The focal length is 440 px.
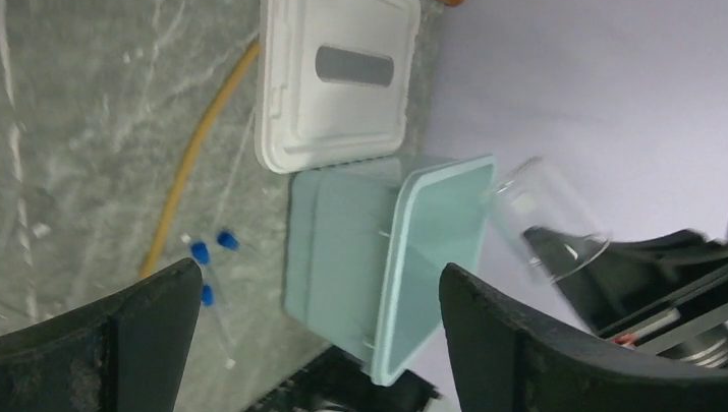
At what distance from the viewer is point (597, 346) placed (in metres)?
0.082

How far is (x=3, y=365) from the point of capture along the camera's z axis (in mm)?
57

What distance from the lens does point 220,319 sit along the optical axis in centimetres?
41.3

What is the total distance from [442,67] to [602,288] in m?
0.549

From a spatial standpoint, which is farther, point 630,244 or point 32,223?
point 630,244

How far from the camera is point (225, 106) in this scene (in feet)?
1.185

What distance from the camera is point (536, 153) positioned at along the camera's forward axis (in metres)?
0.721

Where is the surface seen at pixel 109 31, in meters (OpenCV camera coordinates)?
(-0.159, -0.110, 0.265)

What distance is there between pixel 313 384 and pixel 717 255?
0.463m

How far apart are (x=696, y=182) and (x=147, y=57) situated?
693 millimetres

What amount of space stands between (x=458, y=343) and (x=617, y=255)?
22.7cm

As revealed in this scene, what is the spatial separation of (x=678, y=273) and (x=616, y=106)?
0.441 meters

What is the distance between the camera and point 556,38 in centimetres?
67.6

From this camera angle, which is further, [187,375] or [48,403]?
[187,375]

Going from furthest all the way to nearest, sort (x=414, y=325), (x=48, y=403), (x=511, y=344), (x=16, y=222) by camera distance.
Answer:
(x=414, y=325), (x=16, y=222), (x=511, y=344), (x=48, y=403)

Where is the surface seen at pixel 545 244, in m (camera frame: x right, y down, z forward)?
(0.124, 0.027, 0.308)

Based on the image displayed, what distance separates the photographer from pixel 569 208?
1.007ft

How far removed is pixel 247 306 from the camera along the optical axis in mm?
445

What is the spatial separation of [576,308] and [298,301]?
10.87 inches

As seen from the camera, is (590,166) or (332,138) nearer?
(332,138)

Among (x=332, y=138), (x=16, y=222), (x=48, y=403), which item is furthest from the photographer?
(x=332, y=138)

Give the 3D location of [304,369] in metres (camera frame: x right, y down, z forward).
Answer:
(-0.079, 0.217, 0.573)

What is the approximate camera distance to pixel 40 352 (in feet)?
0.218
